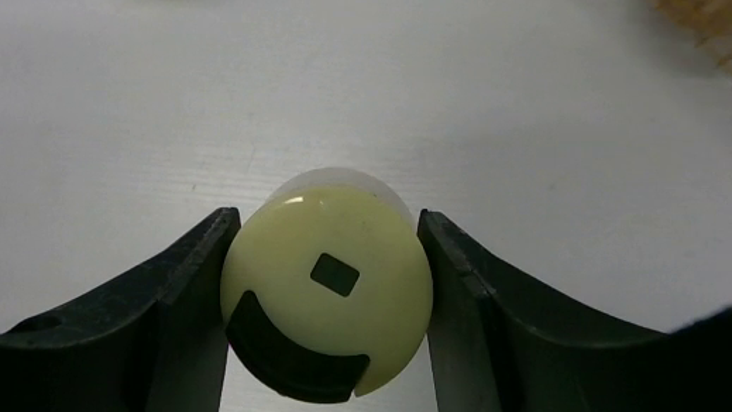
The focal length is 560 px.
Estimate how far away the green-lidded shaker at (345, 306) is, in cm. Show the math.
True size ≈ 4.5 cm
Edges: (253, 214), (405, 366)
Apparent size = sqrt((405 - 253)^2 + (366 - 214)^2) = 215 px
Depth = focal length * true size / apparent size = 560 * 4.5 / 215 = 11.7 cm
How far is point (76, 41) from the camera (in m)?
0.35
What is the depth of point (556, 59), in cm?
31.5
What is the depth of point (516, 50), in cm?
31.9
